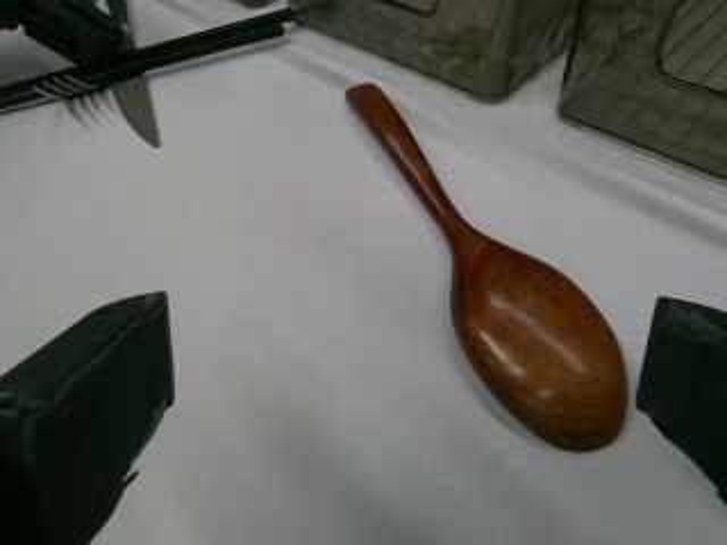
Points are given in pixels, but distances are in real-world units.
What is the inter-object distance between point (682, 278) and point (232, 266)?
150 millimetres

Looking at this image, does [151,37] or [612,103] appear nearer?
[612,103]

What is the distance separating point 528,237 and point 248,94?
0.520 ft

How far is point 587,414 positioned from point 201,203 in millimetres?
159

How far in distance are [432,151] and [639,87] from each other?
7.8 cm

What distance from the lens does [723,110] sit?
0.545 feet

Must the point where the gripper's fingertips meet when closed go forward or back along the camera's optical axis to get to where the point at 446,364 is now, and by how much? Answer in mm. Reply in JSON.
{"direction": "forward", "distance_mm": 34}

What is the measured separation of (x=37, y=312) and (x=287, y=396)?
0.337ft

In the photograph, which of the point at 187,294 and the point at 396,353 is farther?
the point at 187,294

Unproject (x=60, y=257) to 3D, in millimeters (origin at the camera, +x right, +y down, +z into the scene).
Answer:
(-120, -6, 192)

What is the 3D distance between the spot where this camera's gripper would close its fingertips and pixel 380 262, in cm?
6.2

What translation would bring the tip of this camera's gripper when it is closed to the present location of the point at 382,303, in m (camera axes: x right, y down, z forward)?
(0.000, 0.004, 0.050)

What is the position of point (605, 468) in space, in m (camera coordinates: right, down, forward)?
(0.061, 0.049, 0.125)

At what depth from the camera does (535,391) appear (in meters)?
0.130

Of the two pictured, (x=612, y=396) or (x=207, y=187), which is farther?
(x=207, y=187)

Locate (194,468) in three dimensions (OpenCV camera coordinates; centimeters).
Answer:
(-4.7, 5.4, 13.5)

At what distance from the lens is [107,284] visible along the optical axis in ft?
0.592

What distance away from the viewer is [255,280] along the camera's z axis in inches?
6.87

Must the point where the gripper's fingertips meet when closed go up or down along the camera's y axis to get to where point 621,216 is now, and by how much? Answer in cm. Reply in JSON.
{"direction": "up", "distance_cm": 2.6}

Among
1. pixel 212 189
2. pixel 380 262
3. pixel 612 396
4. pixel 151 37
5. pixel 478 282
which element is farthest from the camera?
pixel 151 37

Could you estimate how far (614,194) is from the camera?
0.182m

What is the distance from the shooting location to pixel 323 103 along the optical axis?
23.6 cm

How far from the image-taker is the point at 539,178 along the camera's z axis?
19.1 cm

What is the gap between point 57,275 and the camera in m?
0.186

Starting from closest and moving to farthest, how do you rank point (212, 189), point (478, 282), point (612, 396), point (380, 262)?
point (612, 396), point (478, 282), point (380, 262), point (212, 189)

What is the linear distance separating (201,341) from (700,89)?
18.7 centimetres

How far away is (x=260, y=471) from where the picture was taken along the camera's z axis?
0.133 m
